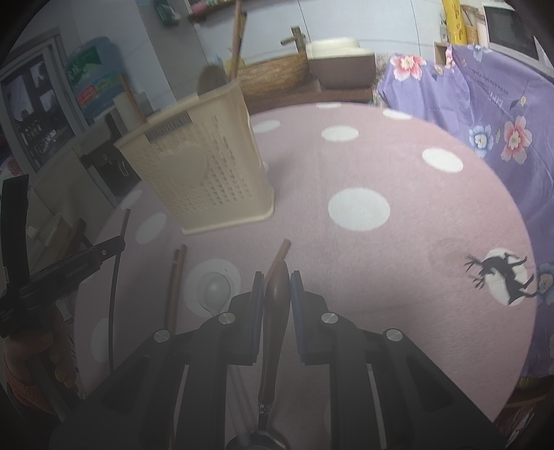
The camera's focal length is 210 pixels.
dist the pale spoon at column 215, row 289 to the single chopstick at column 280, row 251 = 7.9 cm
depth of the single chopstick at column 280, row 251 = 21.4 cm
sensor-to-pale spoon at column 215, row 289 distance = 20.7 cm
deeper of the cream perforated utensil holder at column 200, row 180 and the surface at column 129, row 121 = The surface at column 129, row 121
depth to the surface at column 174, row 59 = 70.1 cm
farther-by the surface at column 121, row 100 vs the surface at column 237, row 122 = 39.3 cm
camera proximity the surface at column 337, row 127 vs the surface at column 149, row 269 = The surface at column 149, row 269
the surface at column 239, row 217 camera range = 25.8 cm
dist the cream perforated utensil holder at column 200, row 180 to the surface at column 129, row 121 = 77.3 cm
